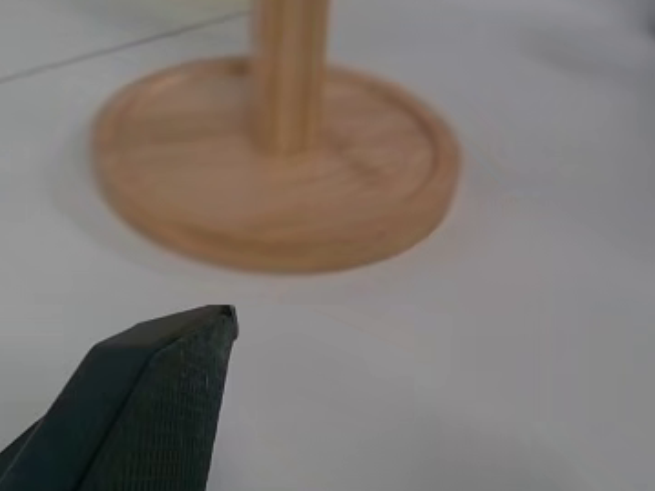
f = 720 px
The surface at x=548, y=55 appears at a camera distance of 372 mm.
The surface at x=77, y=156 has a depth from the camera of 260 mm.
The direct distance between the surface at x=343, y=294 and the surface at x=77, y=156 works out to 110 mm.
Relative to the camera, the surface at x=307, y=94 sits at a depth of 237 mm.
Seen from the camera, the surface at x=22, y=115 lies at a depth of 276 mm.
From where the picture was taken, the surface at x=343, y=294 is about 215 mm away.
